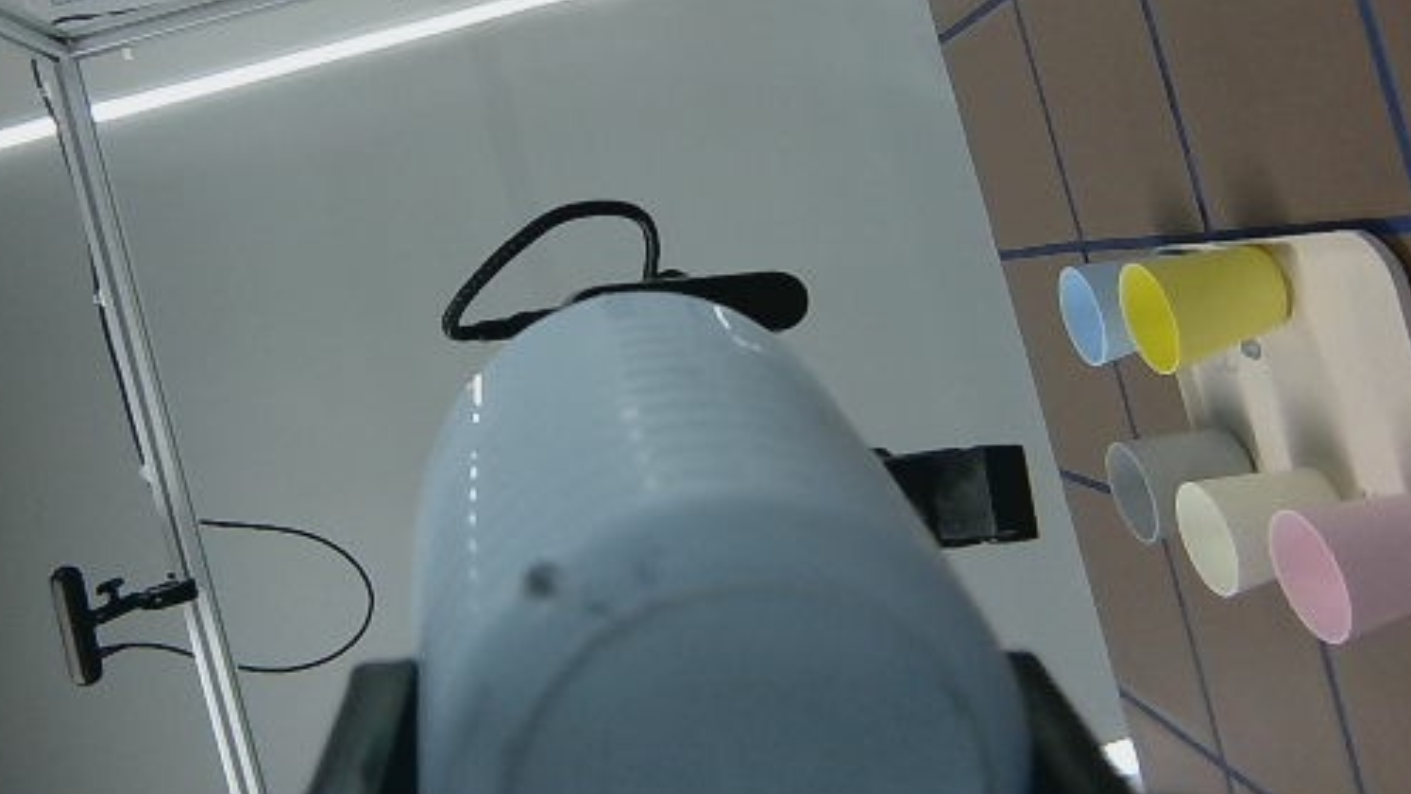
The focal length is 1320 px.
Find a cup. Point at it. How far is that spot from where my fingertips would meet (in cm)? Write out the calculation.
Where the fingertips would meet: pixel (694, 719), depth ≈ 16.0 cm
Cup: pixel (1194, 302), depth ≈ 84.8 cm
Ahead = object depth − fingertip depth = 84.8 − 16.0 = 68.8 cm
Right of the fingertips ≈ 37.2 cm
Down from the fingertips ≈ -2.0 cm
Straight-line distance = √(ahead² + right² + down²) = √(68.8² + 37.2² + (-2.0)²) = 78.2 cm
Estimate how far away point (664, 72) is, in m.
2.536
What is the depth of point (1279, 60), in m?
0.792
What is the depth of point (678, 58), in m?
2.536
